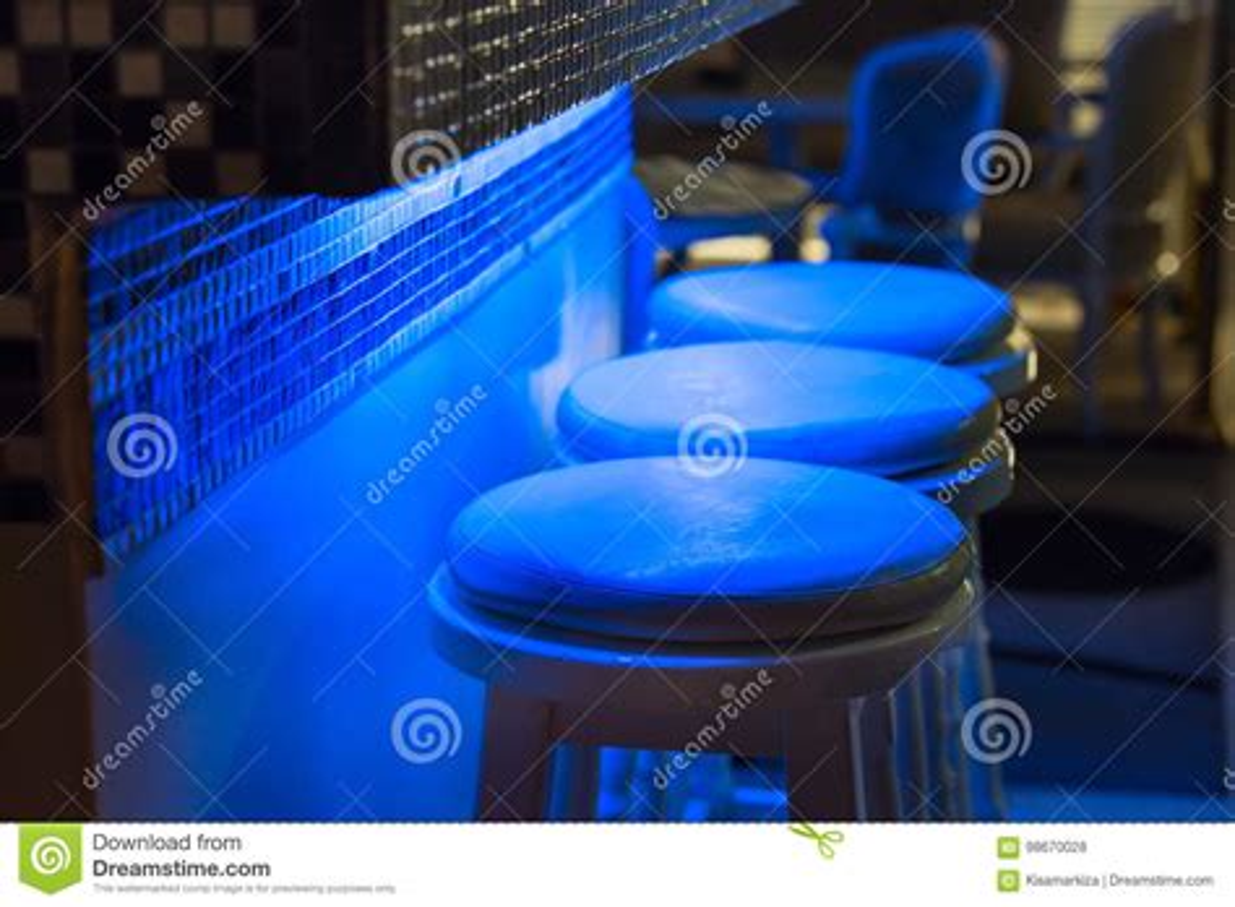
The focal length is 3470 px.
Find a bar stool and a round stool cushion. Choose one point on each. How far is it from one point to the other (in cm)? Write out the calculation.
Bar stool: pixel (696, 616), depth ~ 231.3 cm
Round stool cushion: pixel (704, 553), depth ~ 235.1 cm
Difference across the image ~ 4.1 cm
Depth difference = 235.1 - 231.3 = 3.8 cm
Total distance = sqrt(difference across the image**2 + depth difference**2) = sqrt(4.1**2 + 3.8**2) = 5.6 cm
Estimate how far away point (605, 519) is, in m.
2.41
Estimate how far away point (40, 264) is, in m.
2.20
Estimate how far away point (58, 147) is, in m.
2.13
